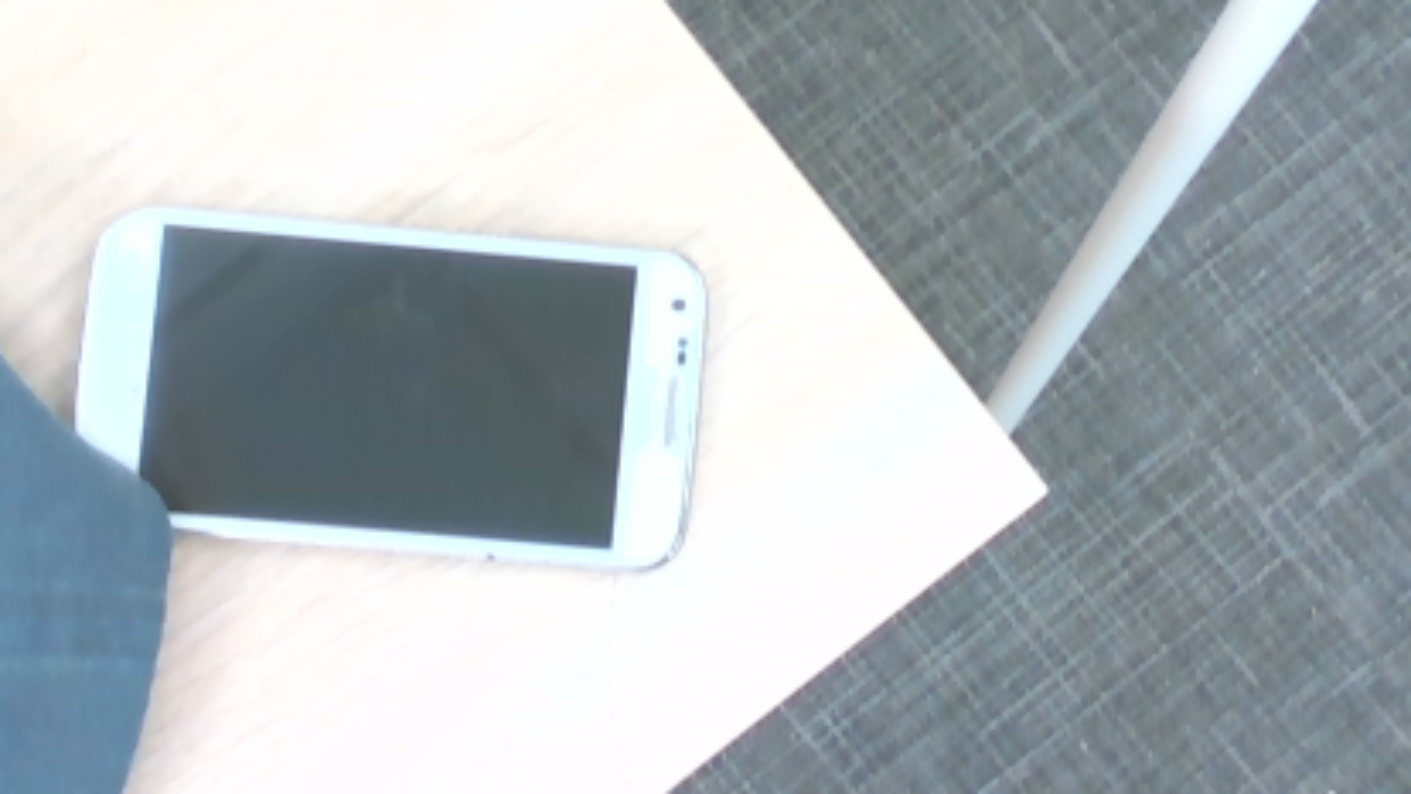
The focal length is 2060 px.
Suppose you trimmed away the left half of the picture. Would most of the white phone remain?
No.

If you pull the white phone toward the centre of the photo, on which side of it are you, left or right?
Right.

